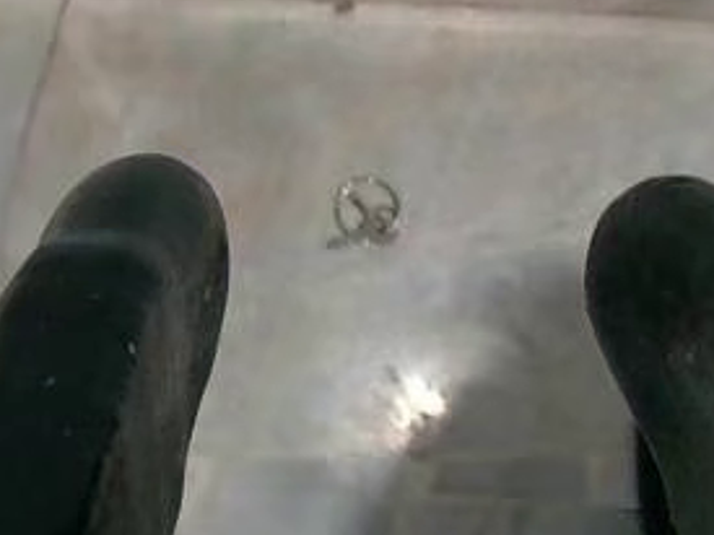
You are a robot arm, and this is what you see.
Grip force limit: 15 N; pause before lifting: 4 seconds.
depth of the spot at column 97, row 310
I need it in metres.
0.069 meters

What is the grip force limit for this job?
15 N

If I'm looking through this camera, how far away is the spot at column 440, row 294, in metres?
0.672 meters

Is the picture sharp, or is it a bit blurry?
It is rather blurry and low in detail.

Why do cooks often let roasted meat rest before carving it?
Resting helps the meat hold on to its juices, so less runs out when it is cut.

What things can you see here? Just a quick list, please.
Two dark gripper fingers, a small metallic ring with pieces attached, a pale floor

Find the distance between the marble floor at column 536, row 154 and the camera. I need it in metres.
0.689 meters

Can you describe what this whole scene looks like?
Two dark, rounded gripper fingers reach in from the left and right over a pale, smooth floor. Between them lies a small metallic ring with some little pieces attached, possibly a key ring. A bright reflection shines on the floor nearer the bottom.

